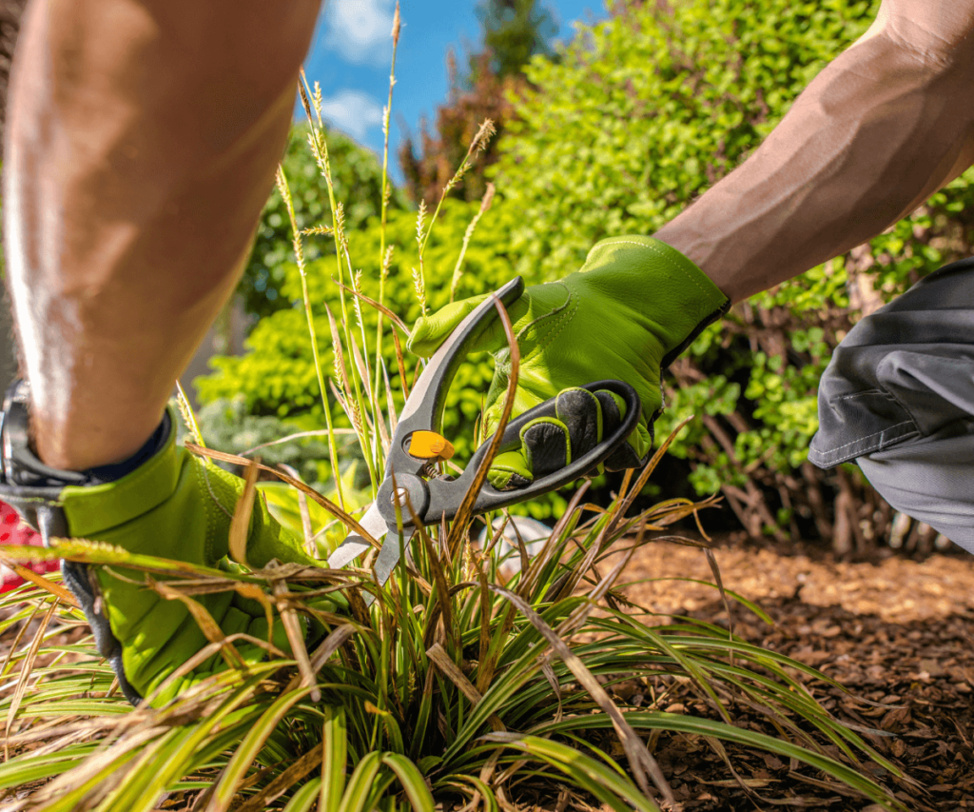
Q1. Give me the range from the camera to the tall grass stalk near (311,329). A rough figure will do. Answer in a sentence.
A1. It's roughly 54 cm from the lens.

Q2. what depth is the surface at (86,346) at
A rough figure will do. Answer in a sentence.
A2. I'd estimate 31 cm.

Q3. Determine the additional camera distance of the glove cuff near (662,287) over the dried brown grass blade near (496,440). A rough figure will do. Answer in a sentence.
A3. It's 9 cm deeper.

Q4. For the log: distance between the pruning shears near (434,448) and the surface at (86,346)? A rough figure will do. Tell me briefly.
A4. ~20 cm

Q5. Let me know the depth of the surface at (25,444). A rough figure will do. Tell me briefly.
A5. Maybe 35 cm.

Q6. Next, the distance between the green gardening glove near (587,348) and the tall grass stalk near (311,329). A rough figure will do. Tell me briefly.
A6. About 19 cm, straight-line.

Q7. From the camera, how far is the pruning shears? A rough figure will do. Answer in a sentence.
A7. It's roughly 46 cm from the lens.

